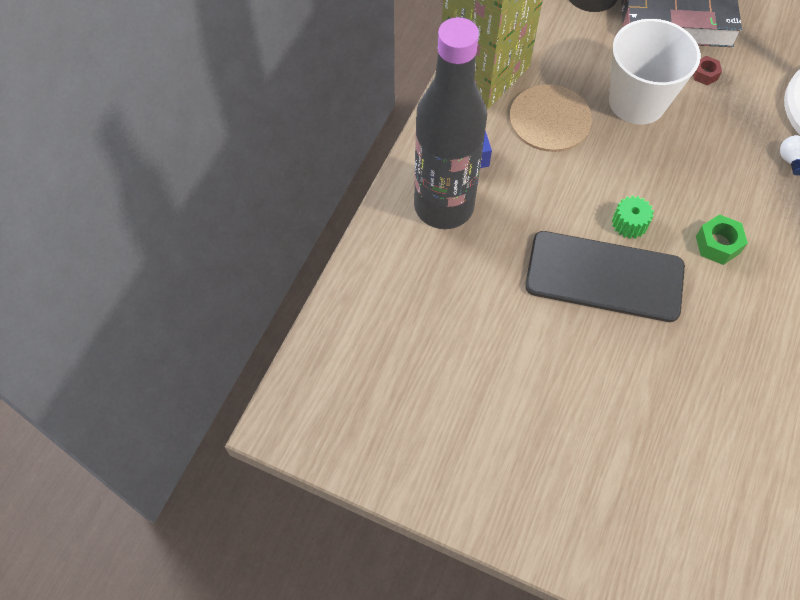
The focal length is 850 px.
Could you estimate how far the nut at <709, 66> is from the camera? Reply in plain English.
Maybe 0.914 m.
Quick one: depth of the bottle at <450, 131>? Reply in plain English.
The bottle at <450, 131> sits about 0.699 m away.
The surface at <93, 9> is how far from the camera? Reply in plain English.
I'd estimate 0.879 m.
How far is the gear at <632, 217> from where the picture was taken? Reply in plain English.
Its depth is about 0.806 m.
